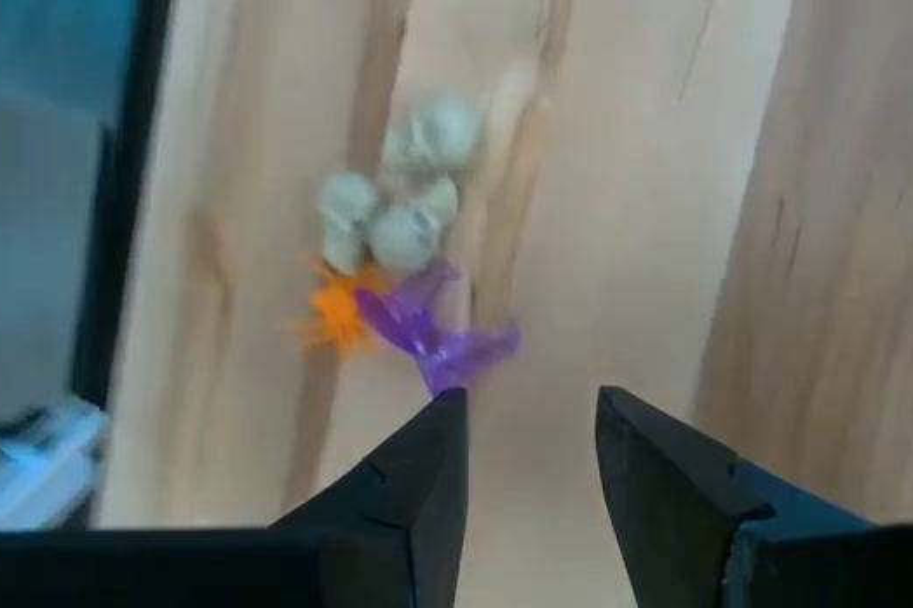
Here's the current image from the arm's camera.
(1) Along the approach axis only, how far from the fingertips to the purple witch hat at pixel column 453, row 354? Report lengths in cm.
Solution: 2.8 centimeters ahead.
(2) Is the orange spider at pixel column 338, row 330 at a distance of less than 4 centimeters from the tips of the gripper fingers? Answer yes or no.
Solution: No
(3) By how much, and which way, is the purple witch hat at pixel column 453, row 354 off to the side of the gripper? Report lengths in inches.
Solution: About 0.7 inches to the left, I think.
